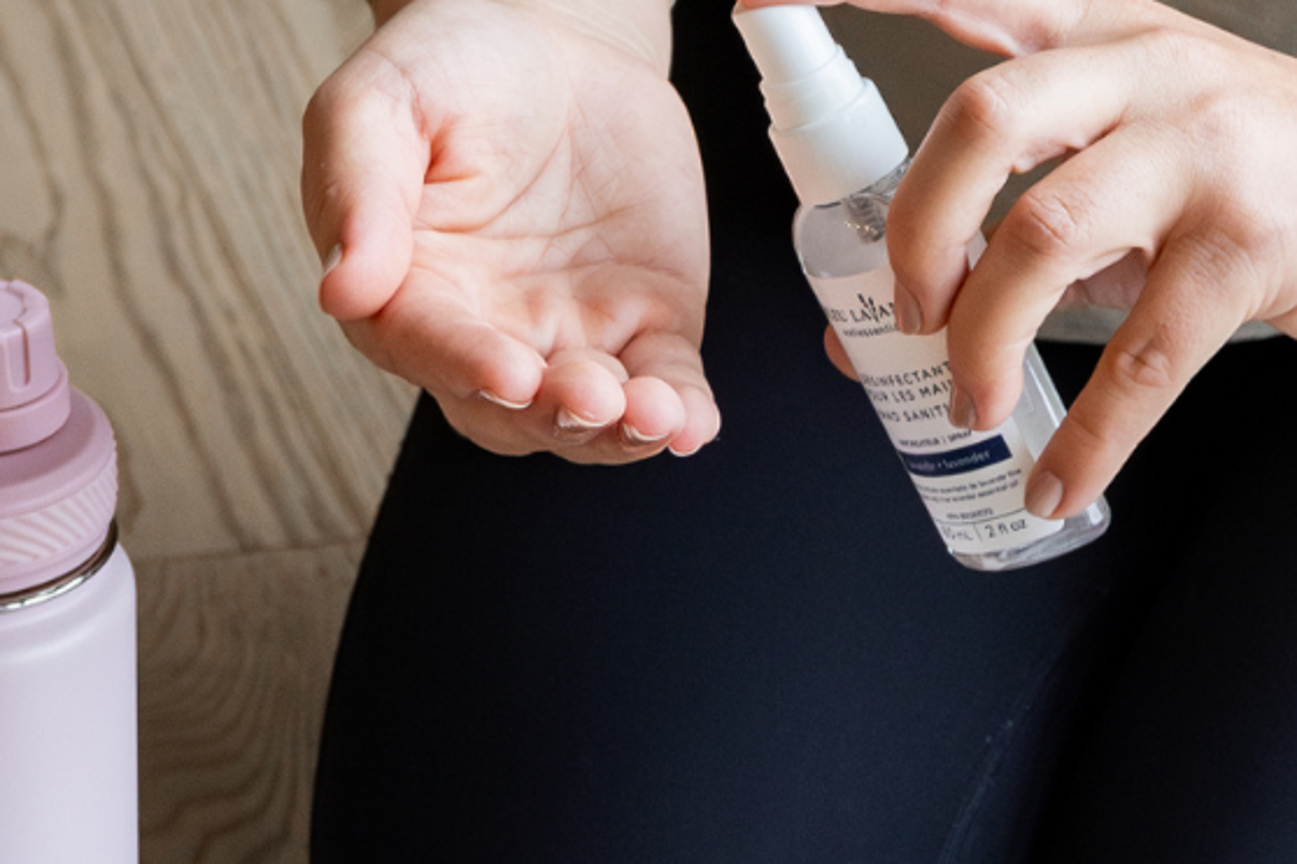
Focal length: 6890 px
### Does the width of the hand sanitizer spray bottle @ (862, 301) exceed 2.1cm?
yep

### Compute the real length of the hand sanitizer spray bottle @ (862, 301). Tell me briefly.
About 12cm.

